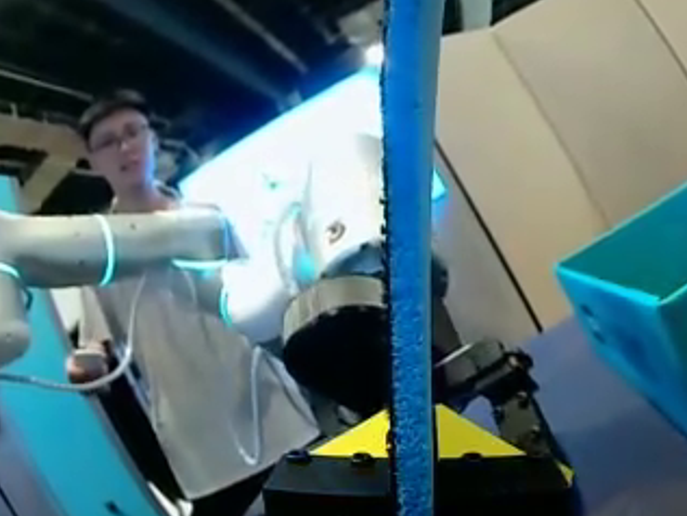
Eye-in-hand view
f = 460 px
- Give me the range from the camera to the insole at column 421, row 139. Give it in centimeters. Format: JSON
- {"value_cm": 6.3}
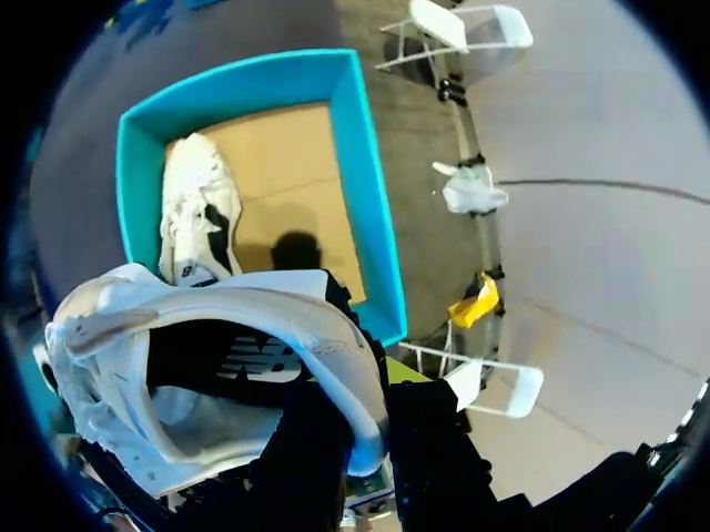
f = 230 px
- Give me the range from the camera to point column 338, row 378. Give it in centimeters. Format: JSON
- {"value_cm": 7.4}
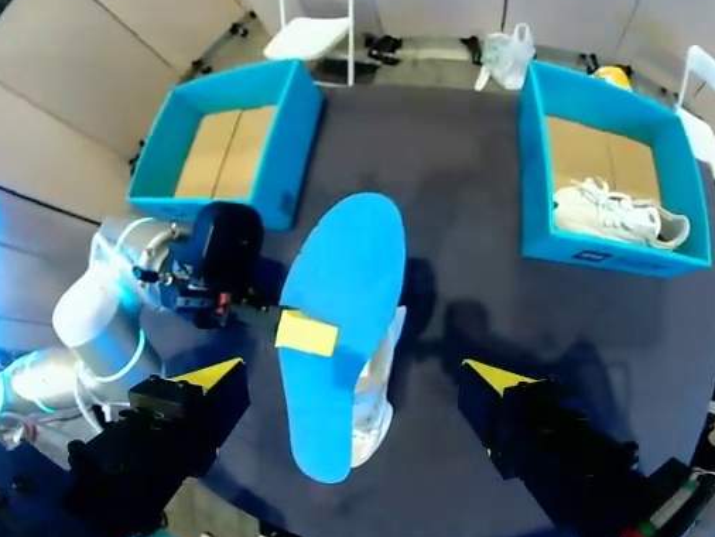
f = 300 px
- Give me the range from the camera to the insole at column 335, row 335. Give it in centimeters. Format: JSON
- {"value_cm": 20.3}
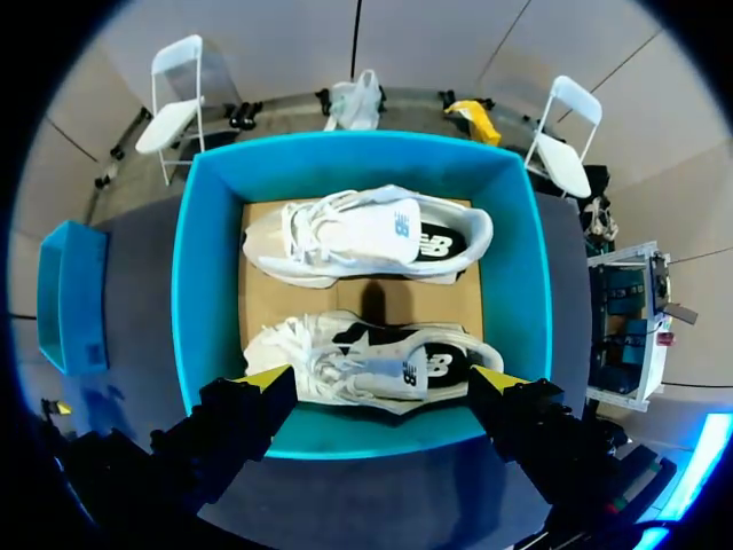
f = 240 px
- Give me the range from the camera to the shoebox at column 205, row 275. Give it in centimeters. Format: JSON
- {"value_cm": 21.4}
